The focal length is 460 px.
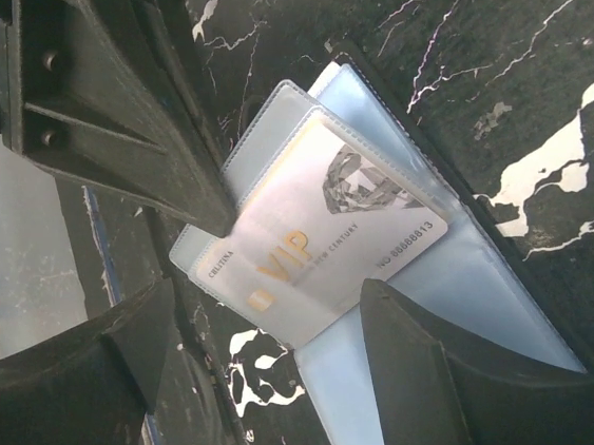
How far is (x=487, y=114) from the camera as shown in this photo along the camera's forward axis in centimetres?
14.5

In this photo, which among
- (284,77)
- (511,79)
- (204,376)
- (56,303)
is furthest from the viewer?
(56,303)

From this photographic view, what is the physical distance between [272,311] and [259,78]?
0.358 feet

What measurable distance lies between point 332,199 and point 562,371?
0.088 metres

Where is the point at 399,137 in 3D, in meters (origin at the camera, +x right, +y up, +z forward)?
(0.034, 0.029, 0.157)

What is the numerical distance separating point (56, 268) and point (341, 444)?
338 mm

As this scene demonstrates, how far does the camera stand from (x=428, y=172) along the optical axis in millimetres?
153

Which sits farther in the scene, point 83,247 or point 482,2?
point 83,247

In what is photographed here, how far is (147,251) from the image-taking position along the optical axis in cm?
30.1

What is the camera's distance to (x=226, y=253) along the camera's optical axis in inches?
6.59

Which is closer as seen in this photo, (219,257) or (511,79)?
(511,79)

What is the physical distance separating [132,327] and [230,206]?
63 millimetres

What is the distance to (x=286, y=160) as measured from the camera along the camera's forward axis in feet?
0.479

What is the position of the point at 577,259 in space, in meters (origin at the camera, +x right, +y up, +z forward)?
(0.077, -0.010, 0.129)

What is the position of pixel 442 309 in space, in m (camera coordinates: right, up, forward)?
(0.047, -0.028, 0.150)

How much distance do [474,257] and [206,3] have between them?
0.191 m

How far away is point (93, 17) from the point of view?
0.405 ft

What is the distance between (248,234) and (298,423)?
98mm

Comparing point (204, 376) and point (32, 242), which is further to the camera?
point (32, 242)

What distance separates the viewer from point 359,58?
0.176m

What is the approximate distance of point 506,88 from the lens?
0.141 m

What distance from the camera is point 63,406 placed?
0.069m

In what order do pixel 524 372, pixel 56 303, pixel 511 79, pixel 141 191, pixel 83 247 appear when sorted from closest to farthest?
pixel 524 372, pixel 511 79, pixel 141 191, pixel 83 247, pixel 56 303
